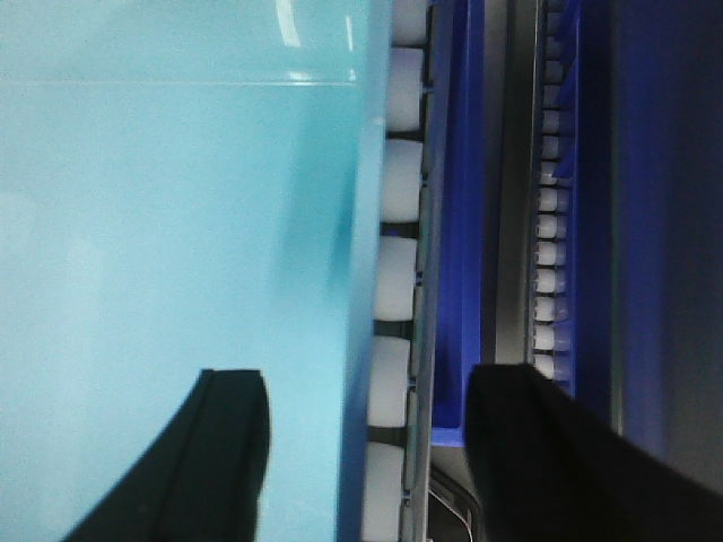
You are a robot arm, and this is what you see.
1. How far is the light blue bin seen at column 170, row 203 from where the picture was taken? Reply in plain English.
The camera's distance to the light blue bin seen at column 170, row 203 comes out to 8.4 in.
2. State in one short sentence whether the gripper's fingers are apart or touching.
The gripper's fingers are apart.
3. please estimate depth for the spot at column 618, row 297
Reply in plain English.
The image puts the spot at column 618, row 297 at a depth of 7.4 in.
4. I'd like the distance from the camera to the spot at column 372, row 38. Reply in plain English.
The scene depth at the spot at column 372, row 38 is 4.9 in.
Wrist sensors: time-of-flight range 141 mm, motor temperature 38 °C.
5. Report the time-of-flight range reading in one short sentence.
The time-of-flight range reading is 141 mm.
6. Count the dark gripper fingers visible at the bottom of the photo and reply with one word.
Two
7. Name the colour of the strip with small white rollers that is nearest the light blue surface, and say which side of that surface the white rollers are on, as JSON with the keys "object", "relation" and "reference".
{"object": "white rollers", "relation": "to the right of", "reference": "light blue surface"}
